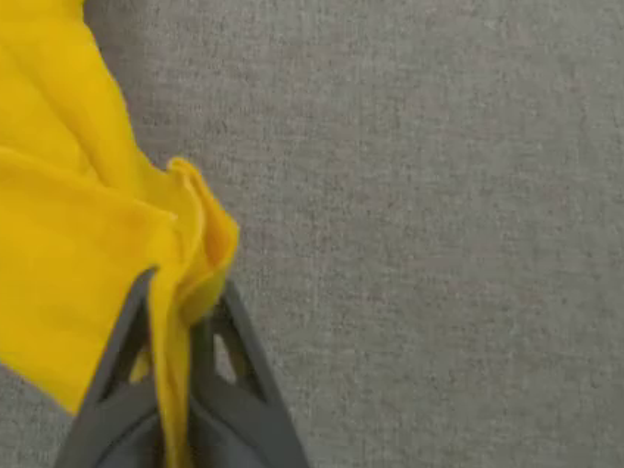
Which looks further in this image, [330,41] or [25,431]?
[330,41]

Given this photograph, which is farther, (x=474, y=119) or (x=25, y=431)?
(x=474, y=119)

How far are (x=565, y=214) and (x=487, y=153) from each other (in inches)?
1.14

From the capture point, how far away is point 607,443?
0.695 feet

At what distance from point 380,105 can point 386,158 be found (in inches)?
0.78

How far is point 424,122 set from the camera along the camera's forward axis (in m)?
0.24

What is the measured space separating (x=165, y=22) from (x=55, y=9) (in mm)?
38

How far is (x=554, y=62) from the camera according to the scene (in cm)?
26.3

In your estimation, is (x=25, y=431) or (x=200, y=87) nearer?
(x=25, y=431)

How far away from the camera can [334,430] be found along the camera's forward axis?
196 millimetres

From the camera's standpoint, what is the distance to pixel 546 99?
0.26m

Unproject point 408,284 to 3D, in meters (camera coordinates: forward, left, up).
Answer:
(0.215, -0.026, -0.014)

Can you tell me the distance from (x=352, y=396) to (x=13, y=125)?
0.376ft

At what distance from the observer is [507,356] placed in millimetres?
214

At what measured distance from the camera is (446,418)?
204 mm

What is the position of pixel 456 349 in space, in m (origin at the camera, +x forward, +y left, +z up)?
(0.211, -0.039, -0.032)

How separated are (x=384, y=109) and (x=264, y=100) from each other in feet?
0.13

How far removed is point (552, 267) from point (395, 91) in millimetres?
71

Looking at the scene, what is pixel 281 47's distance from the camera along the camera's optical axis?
238 millimetres

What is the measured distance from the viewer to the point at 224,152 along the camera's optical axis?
21.7cm

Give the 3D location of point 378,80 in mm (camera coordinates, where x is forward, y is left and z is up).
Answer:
(242, -21, 50)
